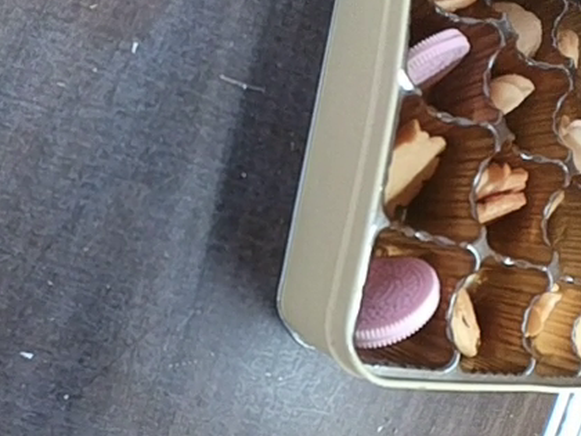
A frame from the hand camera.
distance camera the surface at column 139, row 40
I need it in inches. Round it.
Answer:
6
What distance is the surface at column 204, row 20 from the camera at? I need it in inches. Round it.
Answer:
7
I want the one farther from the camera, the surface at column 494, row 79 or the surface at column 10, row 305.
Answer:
surface at column 494, row 79
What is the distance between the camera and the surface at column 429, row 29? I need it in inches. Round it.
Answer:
6
